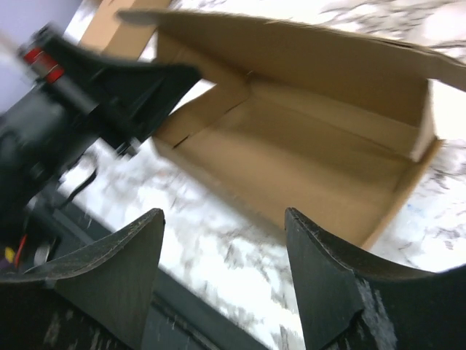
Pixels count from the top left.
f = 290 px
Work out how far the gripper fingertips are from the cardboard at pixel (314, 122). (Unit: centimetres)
The fingertips are 16.9cm from the cardboard at pixel (314, 122).
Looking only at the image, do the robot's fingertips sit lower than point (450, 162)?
Yes.
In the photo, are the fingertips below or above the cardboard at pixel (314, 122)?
In the photo, the fingertips are below the cardboard at pixel (314, 122).
